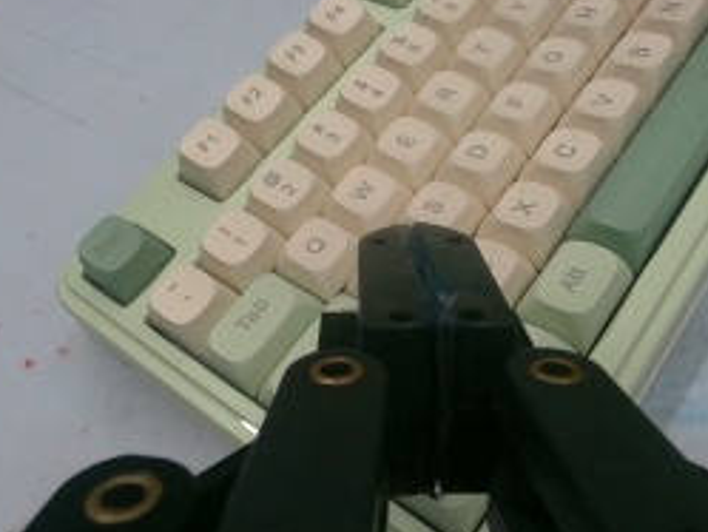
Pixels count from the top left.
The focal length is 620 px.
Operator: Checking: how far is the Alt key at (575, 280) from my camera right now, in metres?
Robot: It's about 0.13 m away.
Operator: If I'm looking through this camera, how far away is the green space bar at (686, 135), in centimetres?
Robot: 15 cm or so.
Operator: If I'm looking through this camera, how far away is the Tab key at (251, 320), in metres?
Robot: Estimated at 0.14 m.
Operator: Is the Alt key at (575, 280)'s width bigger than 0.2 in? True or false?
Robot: True.
